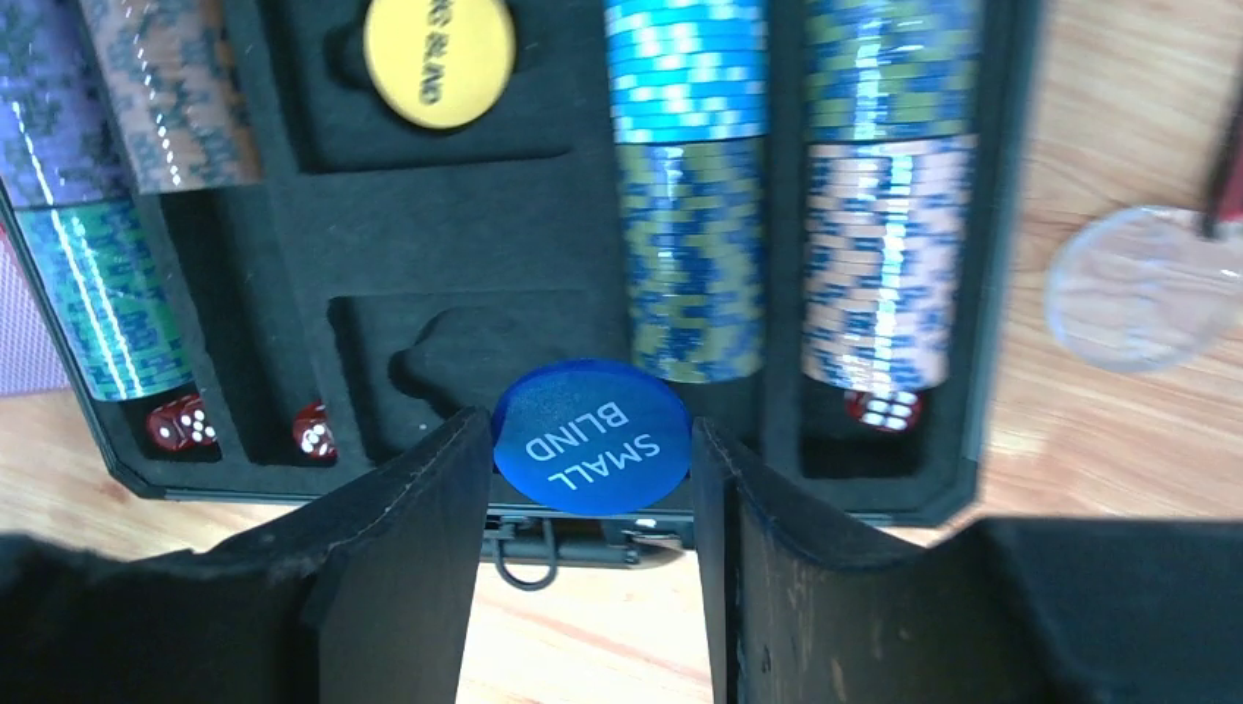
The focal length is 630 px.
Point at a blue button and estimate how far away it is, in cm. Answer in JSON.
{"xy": [592, 421], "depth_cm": 14.4}
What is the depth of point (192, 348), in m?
0.228
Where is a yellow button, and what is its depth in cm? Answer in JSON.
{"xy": [437, 43], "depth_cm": 19.2}
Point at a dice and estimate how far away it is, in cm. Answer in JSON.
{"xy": [312, 433], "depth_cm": 23.8}
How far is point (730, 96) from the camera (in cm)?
15.5
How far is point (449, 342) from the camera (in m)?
0.226
